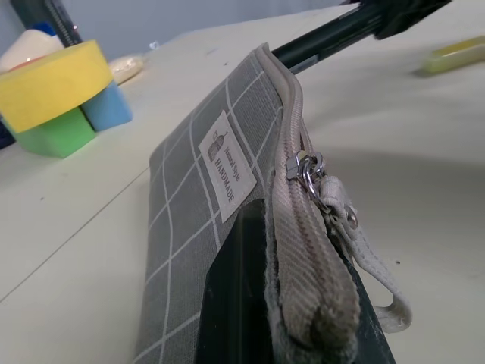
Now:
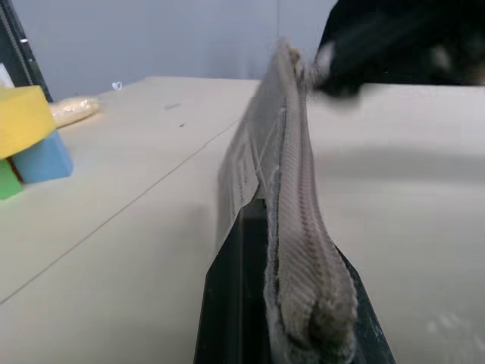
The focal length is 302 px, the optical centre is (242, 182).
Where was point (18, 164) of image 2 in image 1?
[89, 113]
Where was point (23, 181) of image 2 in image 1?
[95, 129]
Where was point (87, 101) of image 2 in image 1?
[133, 60]
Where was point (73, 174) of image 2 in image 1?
[134, 119]
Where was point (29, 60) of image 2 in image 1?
[74, 34]
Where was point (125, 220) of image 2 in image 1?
hidden
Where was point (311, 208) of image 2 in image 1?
on the gripper
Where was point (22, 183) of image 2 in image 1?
[95, 131]
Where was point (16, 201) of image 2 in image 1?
[93, 145]
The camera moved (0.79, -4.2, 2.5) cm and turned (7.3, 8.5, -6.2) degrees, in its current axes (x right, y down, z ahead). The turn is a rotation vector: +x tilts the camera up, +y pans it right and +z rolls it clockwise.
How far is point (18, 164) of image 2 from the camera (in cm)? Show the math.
Match in image 1: (89, 113)
Lens distortion: small
Corrected for the turn = (89, 113) rotated by (-7.3, -8.5, 6.2) degrees = (40, 129)
Parallax in y = 129 − 164 = -35 px
Pixels from centre = 129 − 182 = -53 px
Depth = (focal length × move down − pixels from centre × move ahead) ÷ parallax = (302 × (-4.2) − (-53) × 2.5) ÷ (-35) = (-1268.4 − (-132.5)) ÷ (-35) = -1135.9 ÷ (-35) = 32.5 cm
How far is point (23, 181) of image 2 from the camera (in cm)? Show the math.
Match in image 1: (95, 129)
Lens distortion: small
Corrected for the turn = (95, 129) rotated by (-7.3, -8.5, 6.2) degrees = (44, 146)
Parallax in y = 146 − 181 = -35 px
Pixels from centre = 146 − 182 = -36 px
Depth = (focal length × move down − pixels from centre × move ahead) ÷ parallax = (302 × (-4.2) − (-36) × 2.5) ÷ (-35) = (-1268.4 − (-90)) ÷ (-35) = -1178.4 ÷ (-35) = 33.7 cm
